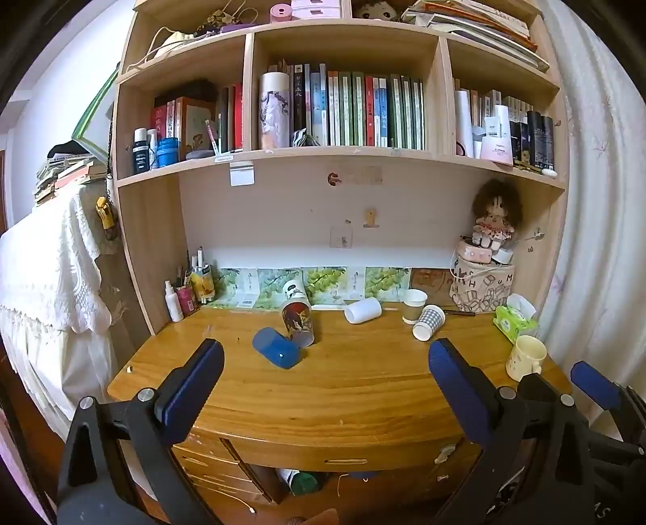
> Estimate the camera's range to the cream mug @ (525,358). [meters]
Its depth is about 0.383 m.
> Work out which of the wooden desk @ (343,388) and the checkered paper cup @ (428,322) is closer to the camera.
I'd say the wooden desk.
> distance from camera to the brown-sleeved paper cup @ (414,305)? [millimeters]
Its depth is about 649 mm.
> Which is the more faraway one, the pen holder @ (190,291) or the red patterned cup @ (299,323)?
I think the pen holder.
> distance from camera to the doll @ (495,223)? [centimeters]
62.8 cm or so.
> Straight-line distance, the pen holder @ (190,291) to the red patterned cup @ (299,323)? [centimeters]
They're about 39.7 cm apart.
